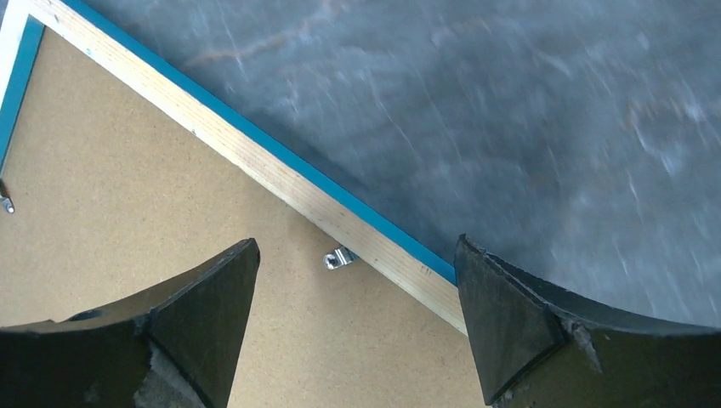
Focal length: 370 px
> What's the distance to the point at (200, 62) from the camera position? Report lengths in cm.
The depth is 18.0 centimeters.
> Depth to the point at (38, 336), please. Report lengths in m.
The camera is 0.047 meters from the point at (38, 336).
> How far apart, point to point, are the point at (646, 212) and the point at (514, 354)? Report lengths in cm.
~9.3 centimeters
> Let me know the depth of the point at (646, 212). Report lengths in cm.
Estimated at 13.9 centimeters.
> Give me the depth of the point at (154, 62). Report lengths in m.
Roughly 0.166 meters from the viewpoint.
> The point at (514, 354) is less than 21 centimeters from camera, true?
Yes
